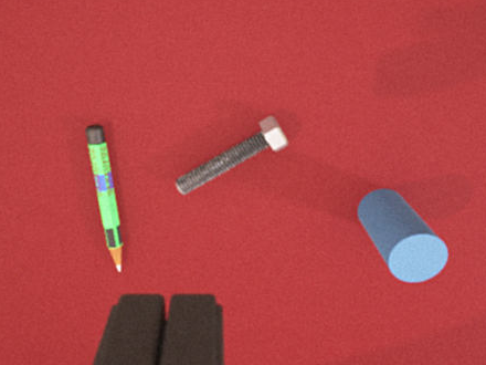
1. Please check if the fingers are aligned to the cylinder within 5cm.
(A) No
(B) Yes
A
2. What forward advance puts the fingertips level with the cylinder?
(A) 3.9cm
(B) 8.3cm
B
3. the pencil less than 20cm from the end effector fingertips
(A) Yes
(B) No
A
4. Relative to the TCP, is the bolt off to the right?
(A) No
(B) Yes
B
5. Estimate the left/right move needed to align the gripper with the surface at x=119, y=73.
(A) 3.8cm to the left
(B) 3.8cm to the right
A
